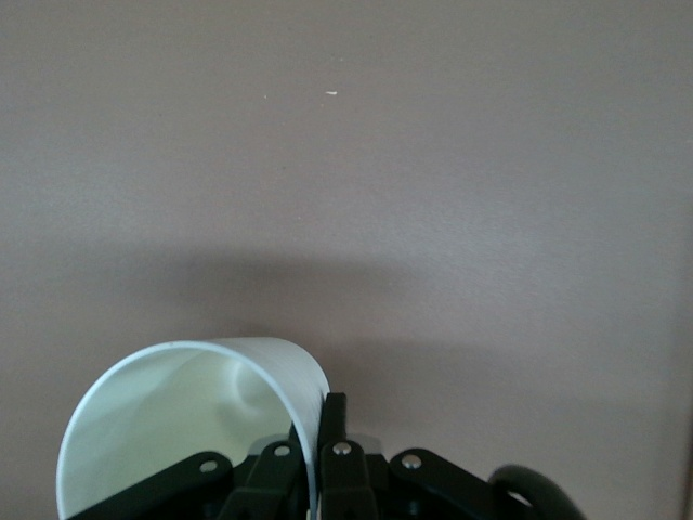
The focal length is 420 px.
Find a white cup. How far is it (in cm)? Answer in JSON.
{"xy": [177, 400], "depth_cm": 17.0}
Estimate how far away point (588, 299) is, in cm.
23.1
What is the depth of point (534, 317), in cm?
23.3
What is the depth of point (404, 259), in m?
0.238
